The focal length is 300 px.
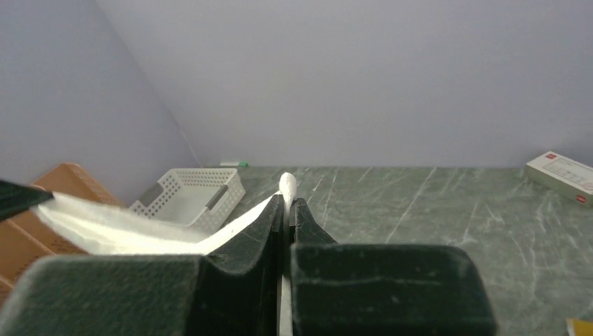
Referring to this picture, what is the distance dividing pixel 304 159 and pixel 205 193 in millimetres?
325

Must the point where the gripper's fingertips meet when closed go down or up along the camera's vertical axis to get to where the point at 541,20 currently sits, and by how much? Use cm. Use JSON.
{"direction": "up", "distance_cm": 23.9}

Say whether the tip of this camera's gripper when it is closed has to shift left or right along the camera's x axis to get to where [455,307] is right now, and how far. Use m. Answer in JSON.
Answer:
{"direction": "right", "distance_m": 0.021}

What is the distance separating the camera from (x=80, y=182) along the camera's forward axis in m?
0.76

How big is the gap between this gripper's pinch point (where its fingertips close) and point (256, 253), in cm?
7.2

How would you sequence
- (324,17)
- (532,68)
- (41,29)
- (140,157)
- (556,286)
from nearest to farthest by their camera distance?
1. (556,286)
2. (532,68)
3. (324,17)
4. (41,29)
5. (140,157)

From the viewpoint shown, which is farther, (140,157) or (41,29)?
(140,157)

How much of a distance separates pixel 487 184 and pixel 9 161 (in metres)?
1.03

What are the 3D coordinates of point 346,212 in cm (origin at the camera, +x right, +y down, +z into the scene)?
(9.8, 10.0, 66.6)

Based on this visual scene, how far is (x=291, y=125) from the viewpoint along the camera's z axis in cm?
80.6

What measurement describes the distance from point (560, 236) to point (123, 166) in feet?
3.37

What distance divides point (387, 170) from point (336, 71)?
0.26 meters

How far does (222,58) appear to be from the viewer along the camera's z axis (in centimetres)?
76.7

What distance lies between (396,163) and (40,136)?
85.9 centimetres

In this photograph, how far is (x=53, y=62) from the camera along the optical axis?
0.74m

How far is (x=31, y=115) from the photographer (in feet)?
2.32

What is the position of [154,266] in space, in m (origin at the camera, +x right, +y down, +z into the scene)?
(-0.016, 0.011, 0.033)

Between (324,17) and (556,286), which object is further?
(324,17)

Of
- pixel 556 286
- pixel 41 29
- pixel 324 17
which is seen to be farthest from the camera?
pixel 41 29

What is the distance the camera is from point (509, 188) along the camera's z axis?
1.868ft

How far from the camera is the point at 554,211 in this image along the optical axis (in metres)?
0.50

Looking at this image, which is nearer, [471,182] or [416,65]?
[416,65]

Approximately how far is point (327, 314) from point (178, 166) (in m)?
1.11

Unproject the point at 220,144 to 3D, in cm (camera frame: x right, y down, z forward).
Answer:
(-26.6, -7.2, 99.2)

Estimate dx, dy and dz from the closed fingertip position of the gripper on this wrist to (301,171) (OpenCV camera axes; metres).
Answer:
(0.003, -0.004, 0.704)

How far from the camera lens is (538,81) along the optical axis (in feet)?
1.65

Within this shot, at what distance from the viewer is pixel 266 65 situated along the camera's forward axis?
0.72 m
